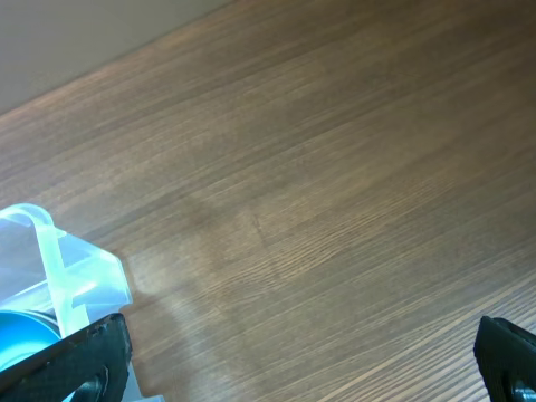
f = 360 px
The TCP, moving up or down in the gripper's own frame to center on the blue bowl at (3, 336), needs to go 196 mm down.
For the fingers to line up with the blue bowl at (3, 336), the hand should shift 302 mm to the left.
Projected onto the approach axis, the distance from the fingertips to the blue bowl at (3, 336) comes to 189 mm.
